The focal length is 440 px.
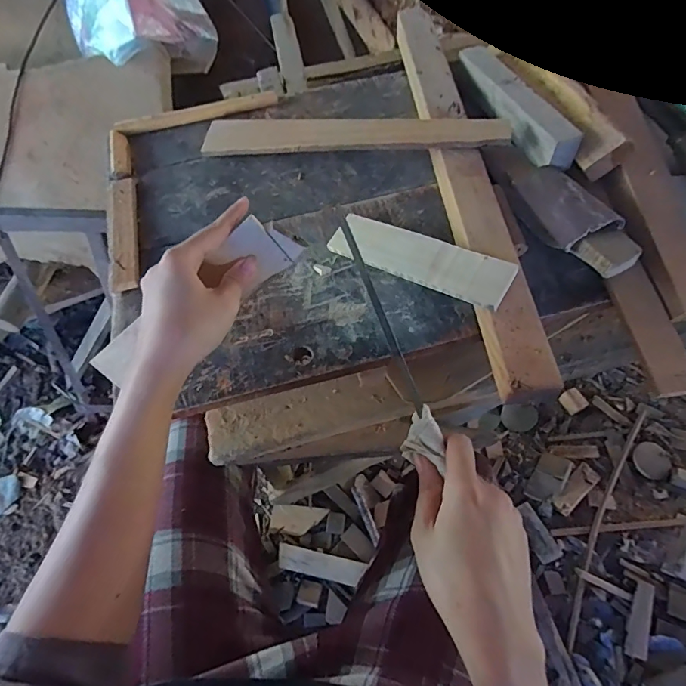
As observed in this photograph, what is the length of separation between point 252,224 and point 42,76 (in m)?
1.089

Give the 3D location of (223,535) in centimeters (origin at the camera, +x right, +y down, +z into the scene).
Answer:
(-13.4, 21.6, 49.6)

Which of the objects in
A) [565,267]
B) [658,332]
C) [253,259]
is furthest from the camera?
[565,267]

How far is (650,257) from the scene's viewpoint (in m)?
0.442

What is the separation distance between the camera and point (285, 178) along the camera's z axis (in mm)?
543

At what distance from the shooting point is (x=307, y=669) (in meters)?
0.406

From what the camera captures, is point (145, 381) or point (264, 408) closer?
point (145, 381)

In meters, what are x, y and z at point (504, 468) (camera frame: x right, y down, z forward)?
(0.386, 0.299, 1.060)

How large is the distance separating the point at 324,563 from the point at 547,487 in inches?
21.28

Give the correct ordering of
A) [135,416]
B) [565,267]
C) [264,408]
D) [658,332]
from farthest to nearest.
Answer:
[264,408], [565,267], [658,332], [135,416]

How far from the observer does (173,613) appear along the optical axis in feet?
1.415

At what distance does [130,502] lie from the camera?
0.296m

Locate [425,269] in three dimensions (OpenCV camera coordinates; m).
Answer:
(0.082, -0.073, 0.441)

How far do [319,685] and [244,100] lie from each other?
0.670 metres

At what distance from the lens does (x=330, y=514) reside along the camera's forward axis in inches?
40.15

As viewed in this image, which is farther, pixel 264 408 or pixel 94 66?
pixel 94 66

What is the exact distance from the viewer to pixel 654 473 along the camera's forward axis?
1.027 metres

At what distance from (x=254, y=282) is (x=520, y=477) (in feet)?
3.045

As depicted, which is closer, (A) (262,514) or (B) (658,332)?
(B) (658,332)

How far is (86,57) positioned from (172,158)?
79.3 cm

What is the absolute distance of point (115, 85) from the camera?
1039mm

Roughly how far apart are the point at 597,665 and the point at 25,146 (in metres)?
1.690

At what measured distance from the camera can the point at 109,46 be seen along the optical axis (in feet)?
3.462
